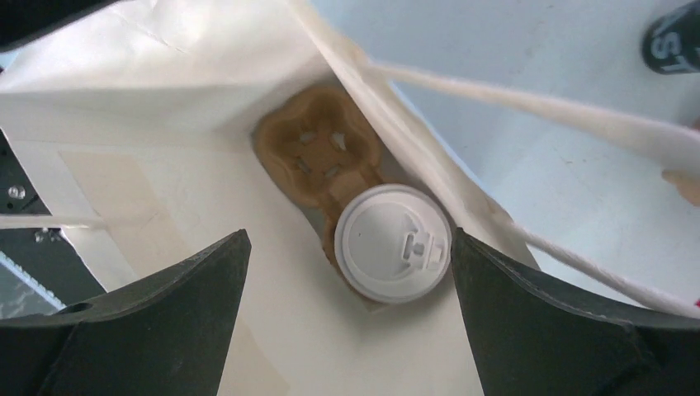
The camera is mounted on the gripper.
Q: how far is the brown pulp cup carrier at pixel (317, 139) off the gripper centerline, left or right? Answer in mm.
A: Looks like 33 mm to the left.
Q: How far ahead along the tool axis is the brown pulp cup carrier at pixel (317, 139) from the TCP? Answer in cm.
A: Approx. 19 cm.
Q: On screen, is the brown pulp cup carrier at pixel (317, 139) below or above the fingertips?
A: The brown pulp cup carrier at pixel (317, 139) appears above the fingertips in the image.
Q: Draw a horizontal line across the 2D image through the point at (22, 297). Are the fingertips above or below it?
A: The fingertips appear above the point at (22, 297) in the 2D image.
